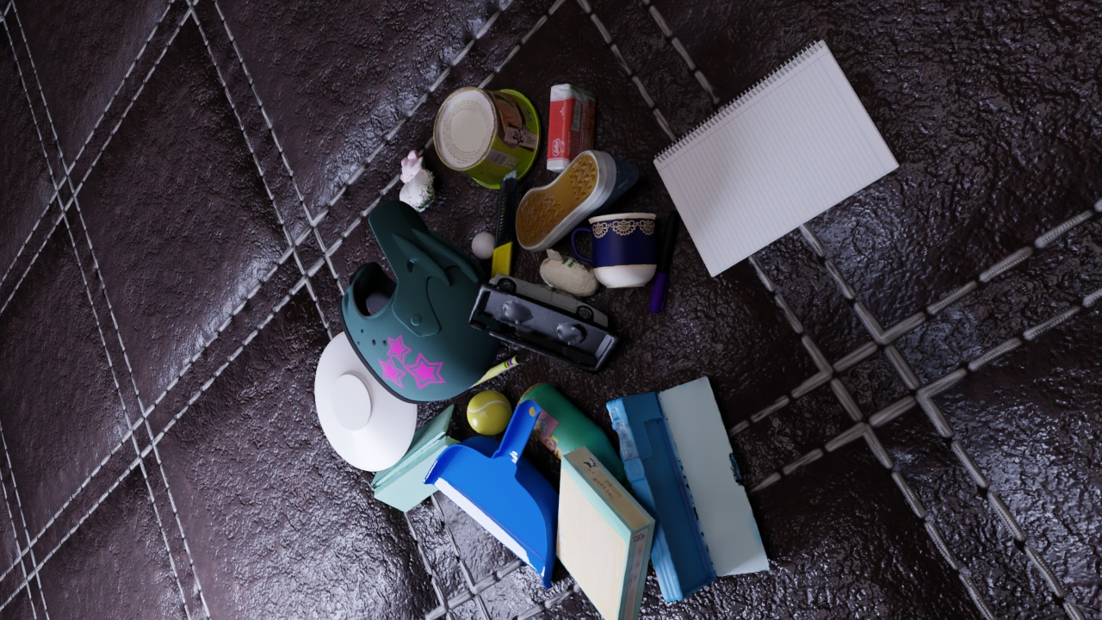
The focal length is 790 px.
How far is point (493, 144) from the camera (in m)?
1.093
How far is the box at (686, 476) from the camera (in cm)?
95.1
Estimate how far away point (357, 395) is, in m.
1.230
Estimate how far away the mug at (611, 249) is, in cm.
101.6
